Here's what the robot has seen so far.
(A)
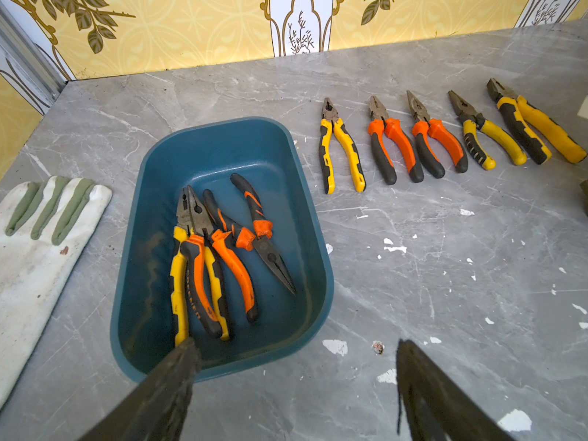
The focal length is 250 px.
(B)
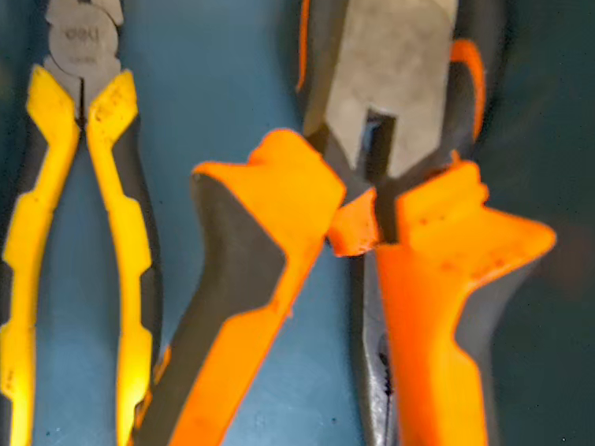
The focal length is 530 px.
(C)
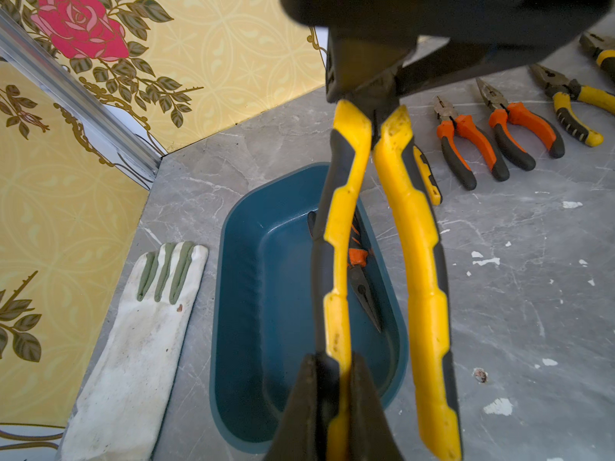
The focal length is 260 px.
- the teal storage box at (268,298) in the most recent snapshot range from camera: 31.7 centimetres
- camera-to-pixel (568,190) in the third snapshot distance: 23.8 centimetres
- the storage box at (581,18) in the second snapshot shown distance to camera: 16.3 centimetres
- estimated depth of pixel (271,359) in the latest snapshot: 27.8 centimetres
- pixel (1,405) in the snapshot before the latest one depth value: 13.7 centimetres
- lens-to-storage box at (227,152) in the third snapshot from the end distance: 31.2 centimetres
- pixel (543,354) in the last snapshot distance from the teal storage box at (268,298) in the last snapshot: 26.4 centimetres
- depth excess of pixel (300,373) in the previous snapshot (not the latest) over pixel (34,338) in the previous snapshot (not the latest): 2.6 centimetres
